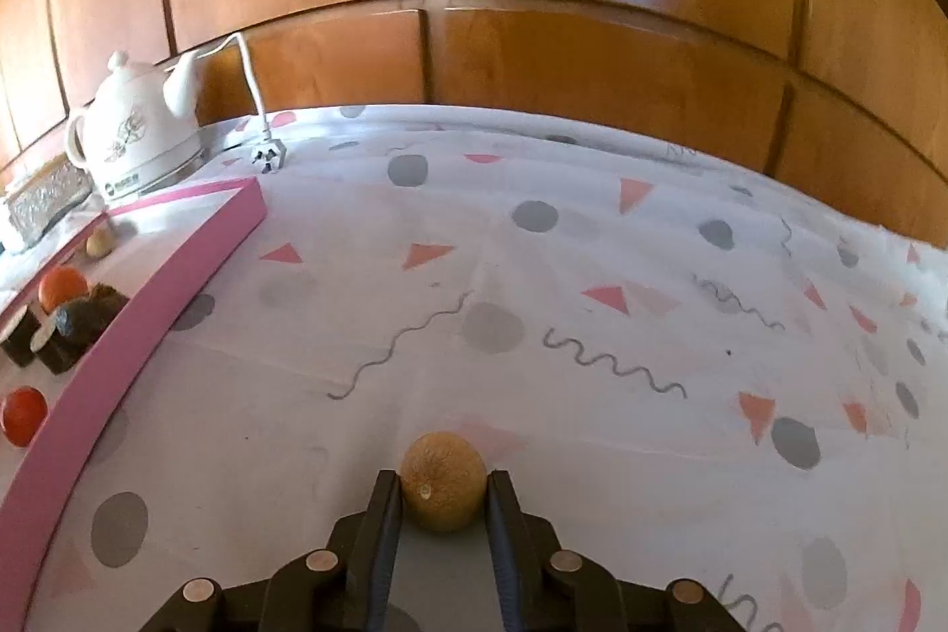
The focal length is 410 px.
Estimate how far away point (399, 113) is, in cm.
36.0
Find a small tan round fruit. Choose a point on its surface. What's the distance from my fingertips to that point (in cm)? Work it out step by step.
Where the fingertips would meet: pixel (444, 486), depth ≈ 12.9 cm
Small tan round fruit: pixel (441, 472), depth ≈ 10.9 cm
Forward = object depth − fingertip depth = 10.9 − 12.9 = -2.0 cm
Right of the fingertips ≈ -0.1 cm
Down from the fingertips ≈ -1.0 cm
Total distance = √(forward² + right² + down²) = √((-2.0)² + (-0.1)² + (-1.0)²) = 2.2 cm
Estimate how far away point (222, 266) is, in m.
0.215
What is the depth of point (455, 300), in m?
0.192
